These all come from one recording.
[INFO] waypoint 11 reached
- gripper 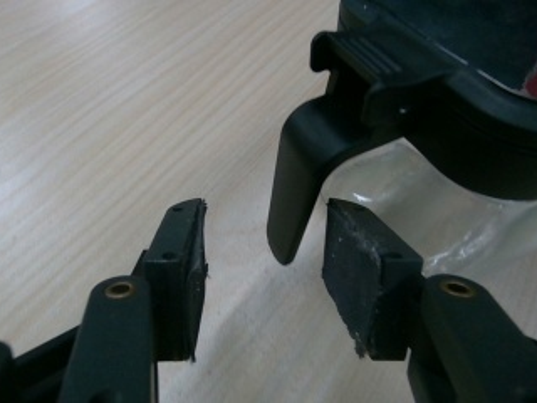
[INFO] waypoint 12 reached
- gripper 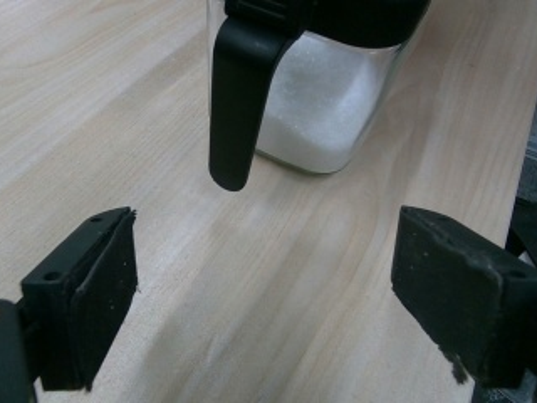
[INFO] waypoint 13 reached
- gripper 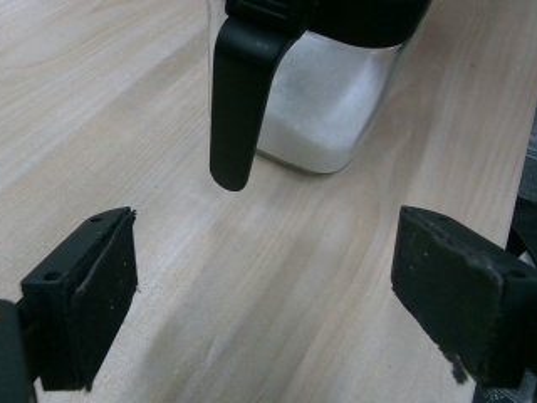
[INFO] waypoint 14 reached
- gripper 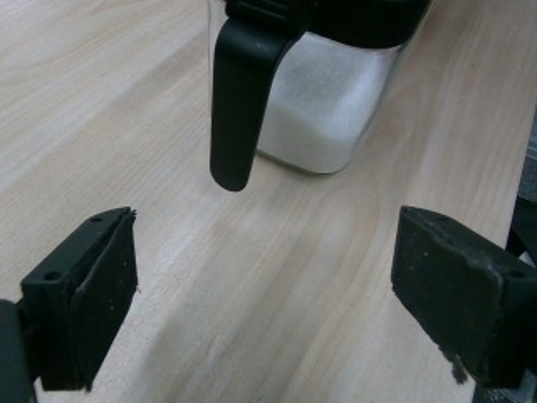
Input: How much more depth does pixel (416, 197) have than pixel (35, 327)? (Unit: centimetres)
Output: By about 11.3 cm.
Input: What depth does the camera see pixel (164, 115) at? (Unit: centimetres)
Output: Its depth is about 18.2 cm.
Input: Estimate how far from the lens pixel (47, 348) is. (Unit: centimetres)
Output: I'd say 6.0 cm.
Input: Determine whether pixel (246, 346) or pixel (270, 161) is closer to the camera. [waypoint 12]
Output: Pixel (246, 346), by the look of it.
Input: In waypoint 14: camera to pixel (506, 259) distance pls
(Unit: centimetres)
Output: I'd say 7.2 cm.
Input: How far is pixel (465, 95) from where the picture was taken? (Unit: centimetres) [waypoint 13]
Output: It's roughly 21.8 cm from the lens.
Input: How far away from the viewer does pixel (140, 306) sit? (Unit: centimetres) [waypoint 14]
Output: About 12.8 cm.
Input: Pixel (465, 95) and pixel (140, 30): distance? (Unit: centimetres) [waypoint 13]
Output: About 19.7 cm.
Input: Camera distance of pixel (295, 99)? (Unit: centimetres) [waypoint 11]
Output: About 20.5 cm from the camera.
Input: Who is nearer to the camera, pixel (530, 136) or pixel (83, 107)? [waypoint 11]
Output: pixel (530, 136)
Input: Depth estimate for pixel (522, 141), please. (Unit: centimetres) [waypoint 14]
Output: Depth: 20.1 cm.
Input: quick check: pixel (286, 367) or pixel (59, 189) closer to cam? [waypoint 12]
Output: It looks like pixel (286, 367) is nearer.
